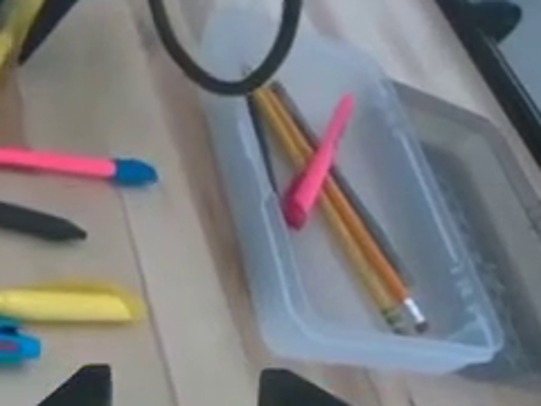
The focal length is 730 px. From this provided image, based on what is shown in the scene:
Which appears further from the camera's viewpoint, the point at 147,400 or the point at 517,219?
the point at 517,219

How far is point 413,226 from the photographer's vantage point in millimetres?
448

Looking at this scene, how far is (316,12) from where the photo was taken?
0.60 metres

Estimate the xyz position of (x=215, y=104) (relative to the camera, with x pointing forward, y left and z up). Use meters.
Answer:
(0.407, 0.032, 0.053)

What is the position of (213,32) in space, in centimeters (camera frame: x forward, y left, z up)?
(42.6, 3.4, 9.6)

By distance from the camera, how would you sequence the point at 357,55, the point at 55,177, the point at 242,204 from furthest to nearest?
the point at 357,55 → the point at 242,204 → the point at 55,177

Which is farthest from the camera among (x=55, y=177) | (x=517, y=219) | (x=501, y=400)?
(x=517, y=219)

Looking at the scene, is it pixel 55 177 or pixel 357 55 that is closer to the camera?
pixel 55 177

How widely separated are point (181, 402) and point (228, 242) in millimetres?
100

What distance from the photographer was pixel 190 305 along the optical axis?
0.33m

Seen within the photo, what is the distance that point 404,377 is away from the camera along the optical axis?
1.305 ft

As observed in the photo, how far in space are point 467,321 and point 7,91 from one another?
0.26 meters

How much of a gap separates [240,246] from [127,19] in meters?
0.16

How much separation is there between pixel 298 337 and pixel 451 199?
0.807 ft

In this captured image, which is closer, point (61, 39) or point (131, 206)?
point (131, 206)

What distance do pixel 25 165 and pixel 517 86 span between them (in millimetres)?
536

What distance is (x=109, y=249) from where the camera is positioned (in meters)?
0.32

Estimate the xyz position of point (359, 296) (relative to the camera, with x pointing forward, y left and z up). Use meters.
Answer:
(0.404, -0.045, -0.050)

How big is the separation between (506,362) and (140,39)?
0.28 metres

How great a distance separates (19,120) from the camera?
0.33 meters

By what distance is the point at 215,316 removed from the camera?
1.097 ft

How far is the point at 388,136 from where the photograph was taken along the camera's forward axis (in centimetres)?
47.9

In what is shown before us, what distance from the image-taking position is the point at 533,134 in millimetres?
703
